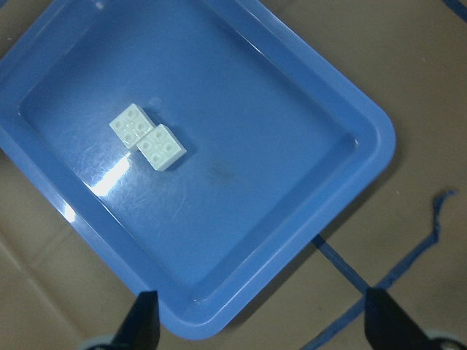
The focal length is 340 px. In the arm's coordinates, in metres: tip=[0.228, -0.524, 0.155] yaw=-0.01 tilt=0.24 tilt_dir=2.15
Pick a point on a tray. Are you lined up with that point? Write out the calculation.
Tray: at (284, 141)
Spot straight below the gripper: (270, 259)
Offset right in the picture: about 0.015 m
Offset up in the picture: about 0.106 m
Picture right, in the arm's axes = (cos(yaw), sin(yaw)) = (cos(-0.01), sin(-0.01)) = (1.000, -0.010)
Picture up, in the arm's axes = (-sin(yaw), cos(yaw)) = (0.010, 1.000)
Move = offset right * picture right + offset up * picture up = 0.015 * (1.000, -0.010) + 0.106 * (0.010, 1.000) = (0.016, 0.106) m
Goal = tip + move = (0.228, -0.524) + (0.016, 0.106) = (0.244, -0.418) m
Distance to move = sqrt(0.016^2 + 0.106^2) = 0.107 m
Lined up (within 0.02 m)? 0.107 >= 0.02, so no
